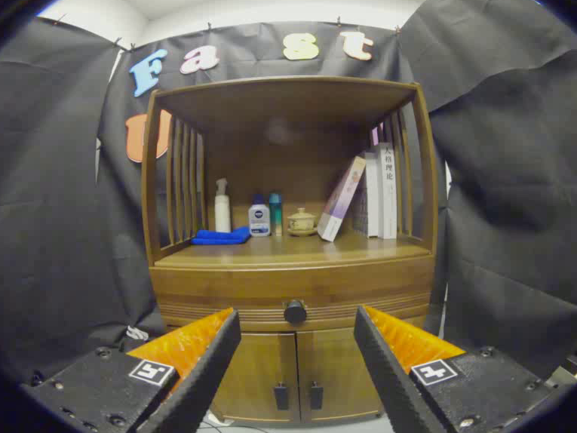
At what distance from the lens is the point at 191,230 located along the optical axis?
2.020ft

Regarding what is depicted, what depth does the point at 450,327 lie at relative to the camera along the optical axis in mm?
845

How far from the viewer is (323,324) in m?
0.399

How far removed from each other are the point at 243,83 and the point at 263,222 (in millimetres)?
438

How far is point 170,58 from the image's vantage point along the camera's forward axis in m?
0.949

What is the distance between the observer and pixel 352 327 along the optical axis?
1.310ft

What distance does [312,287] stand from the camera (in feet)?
1.295

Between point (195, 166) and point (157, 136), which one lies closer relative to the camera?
point (157, 136)

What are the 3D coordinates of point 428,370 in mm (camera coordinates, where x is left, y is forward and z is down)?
(-51, 59, 66)

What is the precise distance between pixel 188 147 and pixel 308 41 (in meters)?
1.051

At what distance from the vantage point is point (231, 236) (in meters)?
0.597

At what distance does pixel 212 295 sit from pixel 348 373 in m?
0.352

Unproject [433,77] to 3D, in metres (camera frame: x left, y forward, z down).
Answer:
(-0.682, 0.809, -0.769)

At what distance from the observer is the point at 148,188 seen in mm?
387

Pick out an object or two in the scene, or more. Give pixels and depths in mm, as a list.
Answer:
- small white bottle [259, 216]: 698 mm
- folded blue cloth [220, 237]: 597 mm
- lidded cup [302, 222]: 665 mm
- white pump bottle [222, 206]: 689 mm
- brown wooden cabinet [293, 271]: 393 mm
- round dark knob [295, 311]: 360 mm

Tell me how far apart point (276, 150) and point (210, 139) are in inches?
8.60

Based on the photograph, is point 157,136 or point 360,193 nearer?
point 157,136

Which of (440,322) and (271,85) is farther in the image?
(440,322)
